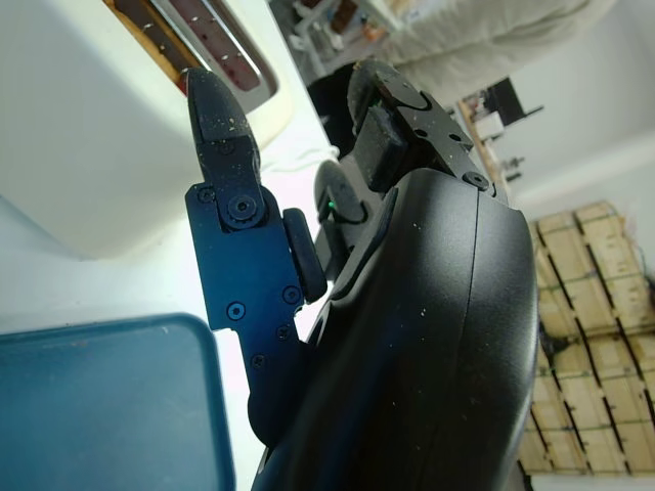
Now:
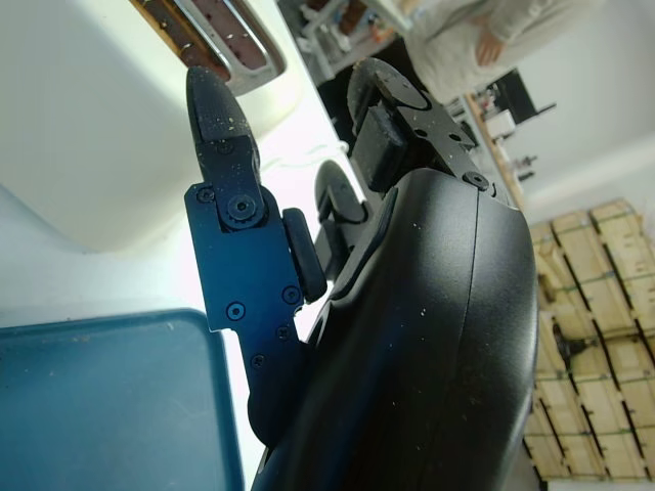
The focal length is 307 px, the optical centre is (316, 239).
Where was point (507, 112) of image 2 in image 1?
[496, 113]
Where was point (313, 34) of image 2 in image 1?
[306, 31]
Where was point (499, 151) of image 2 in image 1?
[488, 152]
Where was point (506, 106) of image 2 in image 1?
[495, 108]
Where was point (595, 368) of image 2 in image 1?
[577, 365]
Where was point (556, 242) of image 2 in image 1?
[541, 243]
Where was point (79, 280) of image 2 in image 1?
[76, 287]
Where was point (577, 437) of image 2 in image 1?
[560, 432]
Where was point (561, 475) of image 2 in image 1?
[544, 469]
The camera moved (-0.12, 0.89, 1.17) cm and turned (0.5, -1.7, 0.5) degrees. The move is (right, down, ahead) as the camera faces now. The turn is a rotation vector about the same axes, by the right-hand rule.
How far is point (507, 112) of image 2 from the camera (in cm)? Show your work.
Same point in image 1: (496, 113)
Lens distortion: small
Without the rotation = (496, 113) rotated by (-0.5, 1.7, -0.5) degrees = (507, 112)
Parallax in x = 507 - 507 = 0 px, too small to triangulate
Depth ≈ 309.4 cm
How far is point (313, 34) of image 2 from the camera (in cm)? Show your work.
Same point in image 1: (306, 31)
Lens distortion: small
Without the rotation = (306, 31) rotated by (-0.5, 1.7, -0.5) degrees = (313, 35)
Parallax in y = 35 - 34 = 1 px, too small to triangulate
Depth ≈ 273.5 cm
